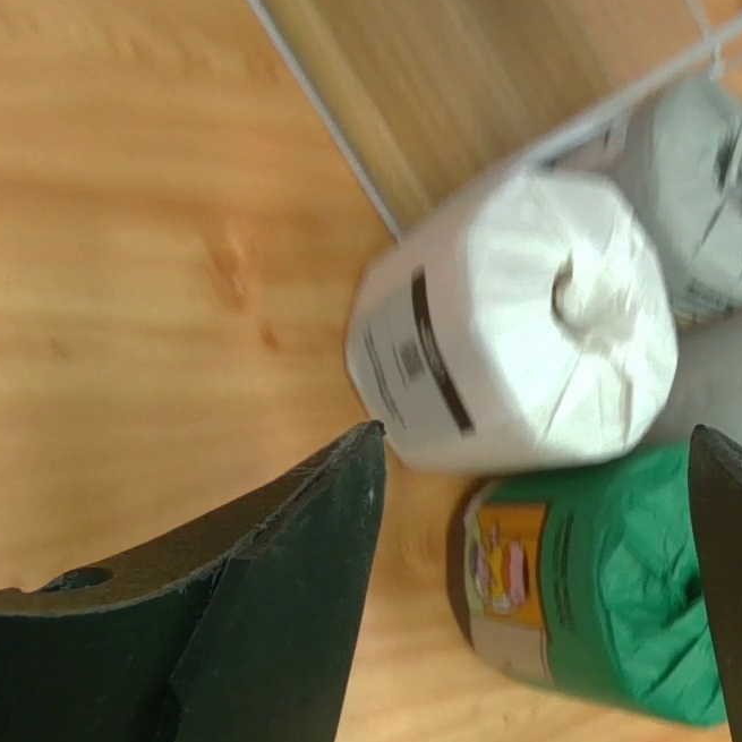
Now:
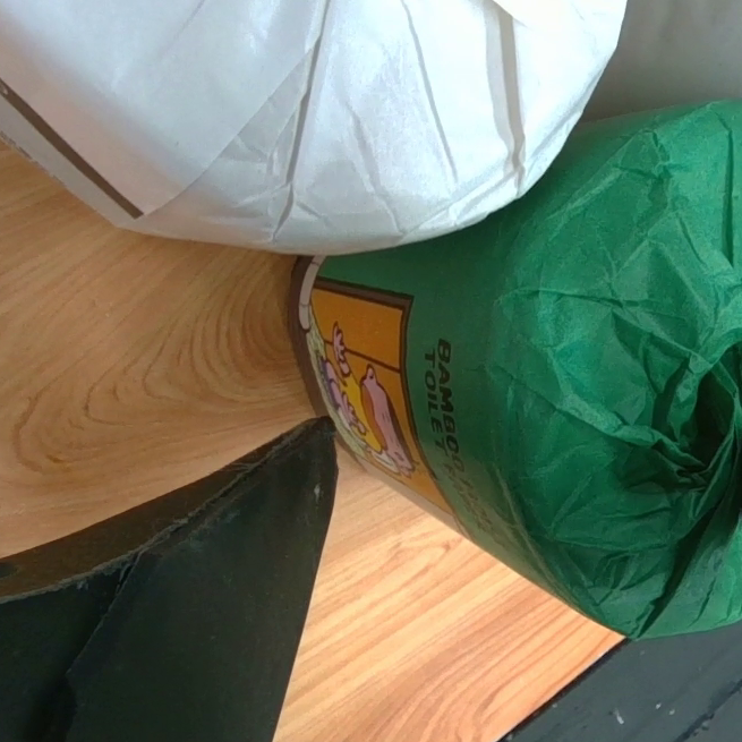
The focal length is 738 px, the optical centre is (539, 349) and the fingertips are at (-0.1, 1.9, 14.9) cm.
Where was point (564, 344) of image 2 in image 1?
[633, 519]
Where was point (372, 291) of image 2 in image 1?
[528, 502]
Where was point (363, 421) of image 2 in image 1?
[496, 577]
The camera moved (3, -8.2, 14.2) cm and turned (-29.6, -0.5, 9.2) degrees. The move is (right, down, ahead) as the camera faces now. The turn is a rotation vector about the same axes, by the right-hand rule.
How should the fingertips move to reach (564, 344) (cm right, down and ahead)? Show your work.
Match in image 1: (633, 519)
Lens distortion: small
With the camera's turn undone = (633, 519) rotated by (29.6, 0.5, -9.2) degrees = (637, 112)
Parallax in y = 112 − 344 = -232 px
Pixels from centre = 112 − 349 = -237 px
Depth = (focal length × move down − pixels from centre × move ahead) ÷ parallax = (738 × (-8.2) − (-237) × 14.2) ÷ (-232) = (-6051.6 − (-3365.4)) ÷ (-232) = -2686.2 ÷ (-232) = 11.6 cm
Right of the camera = (x − centre x) × depth ÷ focal length = (564 − 539) × 11.6 ÷ 738 = 0.4 cm
Down from the camera = (y − centre y) × depth ÷ focal length = (344 − 349) × 11.6 ÷ 738 = -0.1 cm
Offset = (right, down, depth) − fingertips = (0.4, -0.1, 11.6) − (-0.1, 1.9, 14.9) = (0.5, -2.0, -3.3) cm
If I closed now, would that point be between the fingertips? no
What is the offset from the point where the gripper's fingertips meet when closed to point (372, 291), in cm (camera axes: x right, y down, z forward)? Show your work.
Match in image 1: (528, 502)
Lens distortion: small
With the camera's turn undone = (528, 502) rotated by (29.6, 0.5, -9.2) degrees = (528, 112)
Parallax in y = 112 − 291 = -179 px
Pixels from centre = 112 − 349 = -237 px
Depth = (focal length × move down − pixels from centre × move ahead) ÷ parallax = (738 × (-8.2) − (-237) × 14.2) ÷ (-179) = (-6051.6 − (-3365.4)) ÷ (-179) = -2686.2 ÷ (-179) = 15.0 cm
Right of the camera = (x − centre x) × depth ÷ focal length = (372 − 539) × 15.0 ÷ 738 = -3.4 cm
Down from the camera = (y − centre y) × depth ÷ focal length = (291 − 349) × 15.0 ÷ 738 = -1.2 cm
Offset = (right, down, depth) − fingertips = (-3.4, -1.2, 15.0) − (-0.1, 1.9, 14.9) = (-3.3, -3.1, 0.1) cm
If I closed now, would that point be between the fingertips? no
